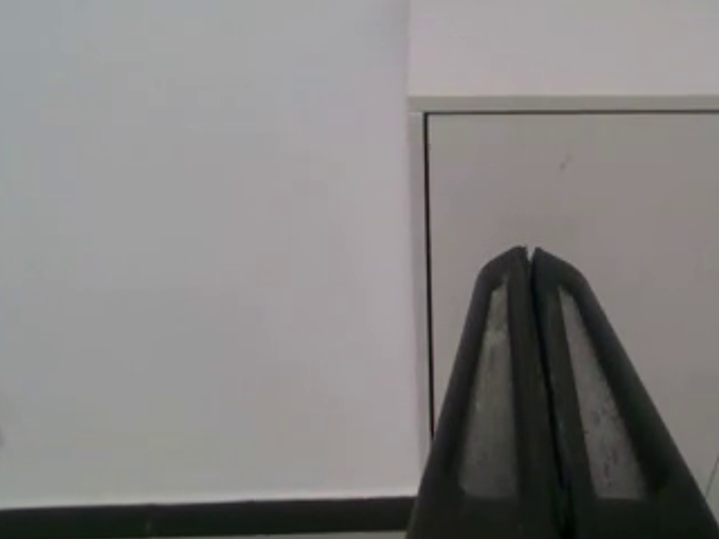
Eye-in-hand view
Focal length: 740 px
Question: How far is it from point [610, 30] over to point [333, 434] (inches)? Return JSON.
Answer: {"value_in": 22.0}

Question: How far is it from point [75, 416] over to point [670, 391] (inches)? Return JSON.
Answer: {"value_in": 25.6}

Question: How far is it from point [365, 245] over to point [592, 124] (inches)? Return JSON.
Answer: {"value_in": 14.3}

Question: I want to know how far point [592, 124] is from the camera. Measure in inches. Return JSON.
Answer: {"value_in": 14.7}

Question: Find the distance between point [634, 142] and the camera. Measure in inches. Return JSON.
Answer: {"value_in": 14.9}

Question: Could you check if point [75, 416] is closer to the camera than 20 in? Return JSON.
Answer: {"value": false}

